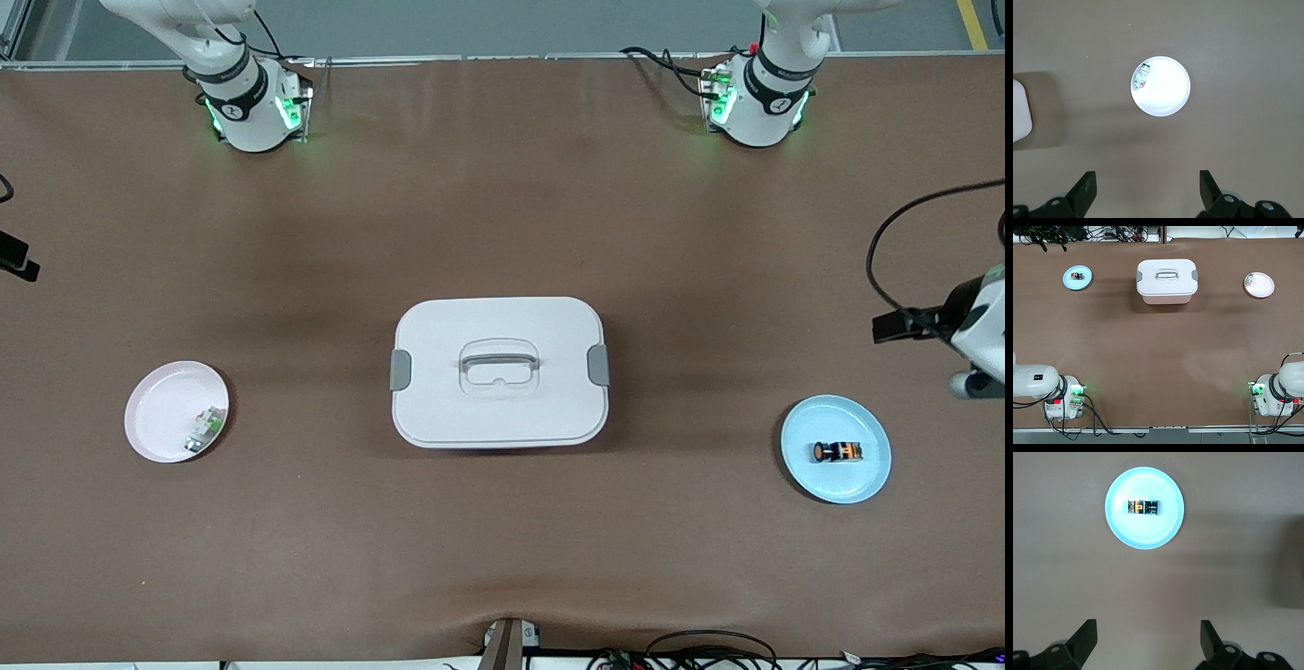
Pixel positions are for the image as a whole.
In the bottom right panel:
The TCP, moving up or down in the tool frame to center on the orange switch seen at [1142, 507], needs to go 6 in up.
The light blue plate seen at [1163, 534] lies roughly 12 in from the fingertips.
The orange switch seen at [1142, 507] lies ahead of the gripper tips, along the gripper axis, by 10 in.
